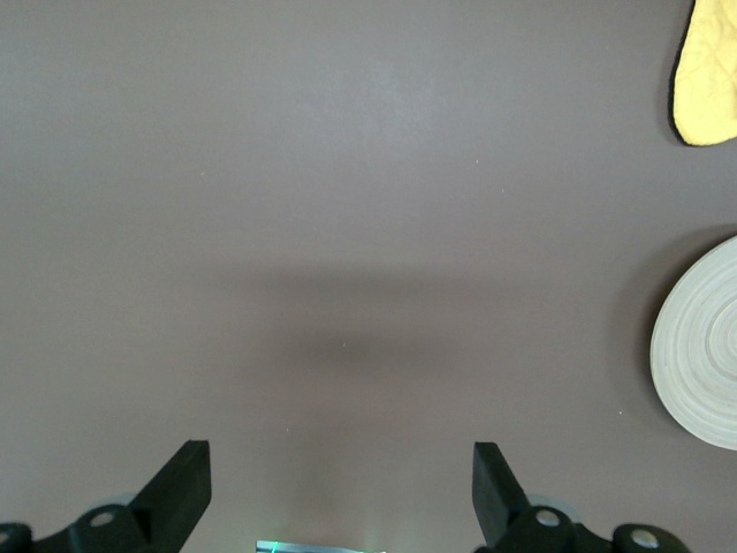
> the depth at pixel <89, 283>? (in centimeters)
~58.5 cm
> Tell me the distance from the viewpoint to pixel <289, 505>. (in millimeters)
~652 mm
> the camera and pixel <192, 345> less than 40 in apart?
yep
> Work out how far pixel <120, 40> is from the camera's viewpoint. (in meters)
~0.518 m
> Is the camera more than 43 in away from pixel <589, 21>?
nope
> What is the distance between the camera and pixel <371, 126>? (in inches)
~20.9 in
